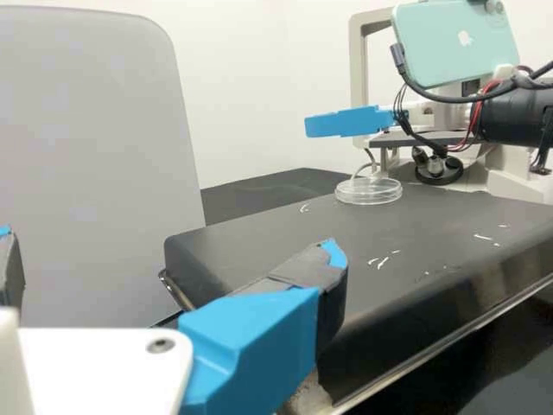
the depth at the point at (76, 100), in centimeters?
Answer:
39.9 cm
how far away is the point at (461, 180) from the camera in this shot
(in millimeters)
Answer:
646 mm
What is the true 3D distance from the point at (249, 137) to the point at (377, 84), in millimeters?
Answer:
471 mm
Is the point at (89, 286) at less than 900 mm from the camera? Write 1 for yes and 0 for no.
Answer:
1
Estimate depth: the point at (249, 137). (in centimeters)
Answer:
138.1 cm
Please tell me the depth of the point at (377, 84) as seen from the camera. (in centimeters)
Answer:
114.8 cm
